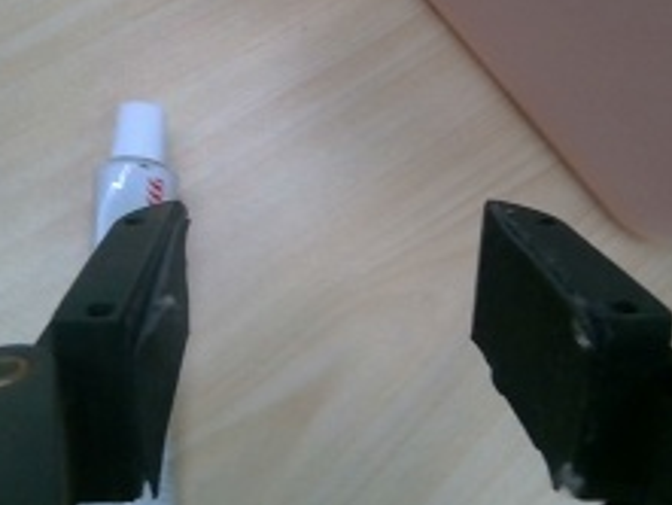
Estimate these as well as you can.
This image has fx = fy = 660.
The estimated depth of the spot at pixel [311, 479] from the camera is 175 millimetres.
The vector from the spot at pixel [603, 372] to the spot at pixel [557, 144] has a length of 147 millimetres.
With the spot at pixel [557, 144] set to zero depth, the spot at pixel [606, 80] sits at -30 millimetres.
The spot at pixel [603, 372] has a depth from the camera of 75 millimetres.
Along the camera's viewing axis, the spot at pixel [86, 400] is 72 millimetres out.
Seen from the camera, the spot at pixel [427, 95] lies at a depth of 211 millimetres.
